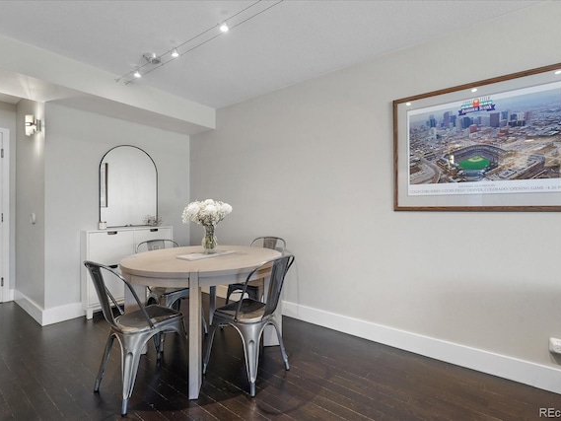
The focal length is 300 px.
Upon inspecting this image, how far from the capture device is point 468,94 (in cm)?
226

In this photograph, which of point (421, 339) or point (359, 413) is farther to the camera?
point (421, 339)

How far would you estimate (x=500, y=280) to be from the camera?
216 cm

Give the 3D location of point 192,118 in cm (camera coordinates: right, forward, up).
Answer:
(-114, 397, 120)

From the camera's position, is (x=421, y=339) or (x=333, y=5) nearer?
(x=333, y=5)

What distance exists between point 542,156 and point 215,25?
2497 mm

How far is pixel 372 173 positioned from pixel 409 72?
2.96 feet

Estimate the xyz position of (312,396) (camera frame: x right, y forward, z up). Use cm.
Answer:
(21, 195, -121)

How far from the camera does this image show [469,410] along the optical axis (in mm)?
1794

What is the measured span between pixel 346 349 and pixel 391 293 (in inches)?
24.9

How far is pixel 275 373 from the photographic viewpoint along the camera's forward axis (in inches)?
88.0

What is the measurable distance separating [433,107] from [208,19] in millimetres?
1866

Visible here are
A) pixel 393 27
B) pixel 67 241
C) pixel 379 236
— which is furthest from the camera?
pixel 67 241

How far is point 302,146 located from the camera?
3296 millimetres

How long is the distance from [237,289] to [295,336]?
0.72 m

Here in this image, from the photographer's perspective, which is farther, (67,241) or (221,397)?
(67,241)

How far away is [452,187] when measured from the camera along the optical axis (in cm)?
235

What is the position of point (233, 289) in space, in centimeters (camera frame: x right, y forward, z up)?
(-46, 294, -76)

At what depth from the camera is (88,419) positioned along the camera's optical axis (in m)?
1.78

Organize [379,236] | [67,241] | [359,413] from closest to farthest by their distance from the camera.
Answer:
[359,413] < [379,236] < [67,241]

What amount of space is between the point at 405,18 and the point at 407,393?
8.61ft

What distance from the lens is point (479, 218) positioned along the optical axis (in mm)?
2242

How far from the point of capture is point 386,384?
208 centimetres
